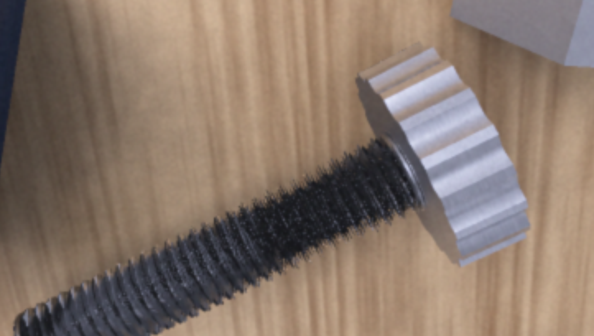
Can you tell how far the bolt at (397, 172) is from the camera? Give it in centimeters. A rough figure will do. About 12 centimeters.
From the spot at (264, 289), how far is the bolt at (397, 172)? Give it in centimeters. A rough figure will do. Around 5 centimeters.
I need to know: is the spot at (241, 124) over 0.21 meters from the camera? no
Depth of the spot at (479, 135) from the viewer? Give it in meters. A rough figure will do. 0.11 meters from the camera.
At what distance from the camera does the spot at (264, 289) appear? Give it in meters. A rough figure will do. Approximately 0.16 meters.
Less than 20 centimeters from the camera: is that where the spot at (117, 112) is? yes
